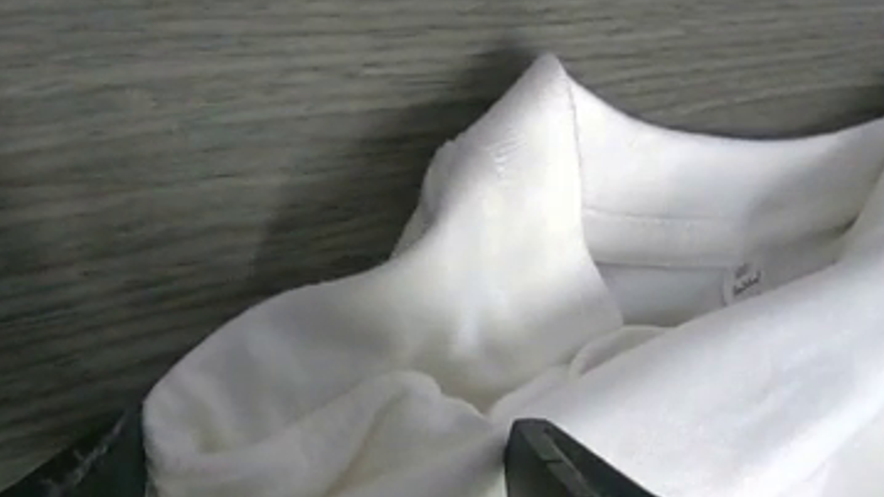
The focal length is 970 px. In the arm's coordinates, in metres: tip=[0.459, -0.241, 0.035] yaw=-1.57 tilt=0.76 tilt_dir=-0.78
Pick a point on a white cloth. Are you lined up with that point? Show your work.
White cloth: at (752, 318)
Where the gripper would land if lowered vertically: (320, 421)
Error right in the picture ≈ 0.088 m
Error up in the picture ≈ 0.003 m
Picture right, in the arm's axes = (cos(yaw), sin(yaw)) = (cos(-1.57), sin(-1.57)) = (0.001, -1.000)
Picture up, in the arm's axes = (-sin(yaw), cos(yaw)) = (1.000, 0.001)
Move = error right × picture right + error up × picture up = 0.088 × (0.001, -1.000) + 0.003 × (1.000, 0.001) = (0.003, -0.088) m
New position = tip + move = (0.459, -0.241) + (0.003, -0.088) = (0.462, -0.329) m
Distance to move = √(0.003² + (-0.088)²) = 0.088 m
Lined up (within 0.02 m)? 0.088 ≥ 0.02, so no
